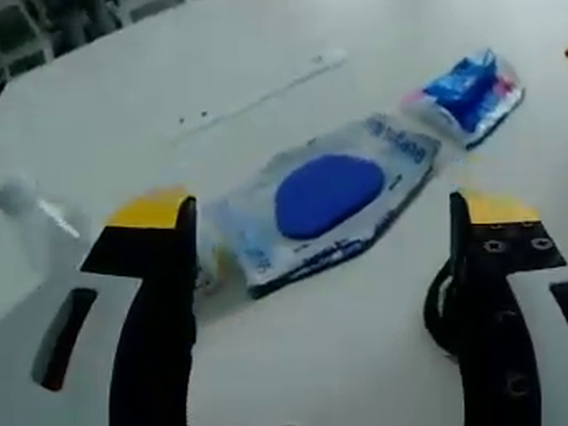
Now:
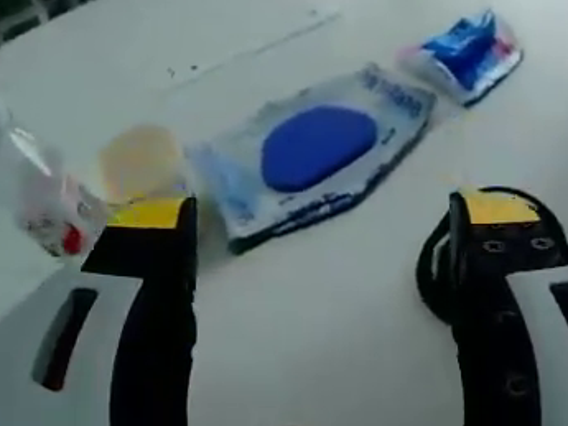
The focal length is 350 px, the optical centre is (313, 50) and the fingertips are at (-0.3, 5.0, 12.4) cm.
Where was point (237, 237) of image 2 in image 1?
[256, 284]
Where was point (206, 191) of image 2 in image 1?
[224, 243]
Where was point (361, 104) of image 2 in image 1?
[368, 152]
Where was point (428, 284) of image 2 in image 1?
[435, 322]
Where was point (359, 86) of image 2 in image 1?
[366, 133]
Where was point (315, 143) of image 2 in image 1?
[325, 191]
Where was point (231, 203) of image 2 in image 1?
[249, 254]
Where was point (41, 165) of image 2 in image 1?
[70, 229]
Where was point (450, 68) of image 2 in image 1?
[452, 112]
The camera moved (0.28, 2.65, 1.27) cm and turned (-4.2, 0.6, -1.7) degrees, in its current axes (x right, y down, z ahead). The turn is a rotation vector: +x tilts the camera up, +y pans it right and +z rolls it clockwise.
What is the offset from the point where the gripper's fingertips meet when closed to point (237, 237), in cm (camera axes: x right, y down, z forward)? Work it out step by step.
Same point in image 1: (256, 284)
Lens distortion: too large to triangulate
Depth ~ 21.9 cm
Right of the camera ~ -5.4 cm
Down from the camera ~ 13.3 cm
From the fingertips = (right, down, depth) - fingertips = (-5.4, 13.3, 21.9) - (-0.3, 5.0, 12.4) = (-5.1, 8.3, 9.5) cm
Would closing now pinch that exact spot? no
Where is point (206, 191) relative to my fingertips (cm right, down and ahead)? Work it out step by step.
Same point in image 1: (224, 243)
Lens distortion: too large to triangulate
Depth ~ 27.5 cm
Right of the camera ~ -9.2 cm
Down from the camera ~ 12.2 cm
From the fingertips = (right, down, depth) - fingertips = (-9.2, 12.2, 27.5) - (-0.3, 5.0, 12.4) = (-8.9, 7.2, 15.1) cm
Would closing now pinch that exact spot? no
